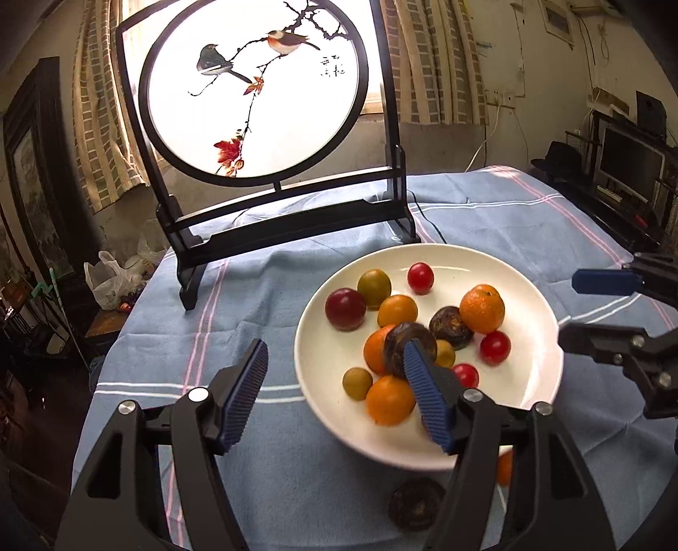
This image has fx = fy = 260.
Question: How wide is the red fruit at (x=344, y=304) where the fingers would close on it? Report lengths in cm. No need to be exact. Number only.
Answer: 4

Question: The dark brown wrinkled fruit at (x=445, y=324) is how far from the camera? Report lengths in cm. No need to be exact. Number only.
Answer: 22

